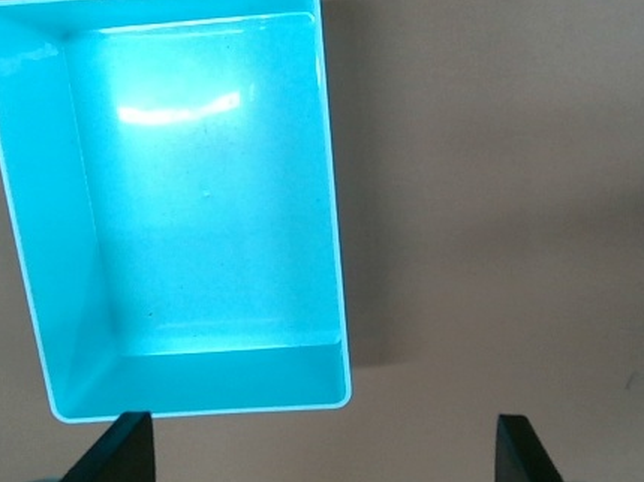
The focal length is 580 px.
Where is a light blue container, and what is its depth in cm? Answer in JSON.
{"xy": [162, 123], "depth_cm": 50.9}
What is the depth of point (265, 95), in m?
0.503
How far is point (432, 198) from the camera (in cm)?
52.2
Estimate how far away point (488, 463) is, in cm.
58.3
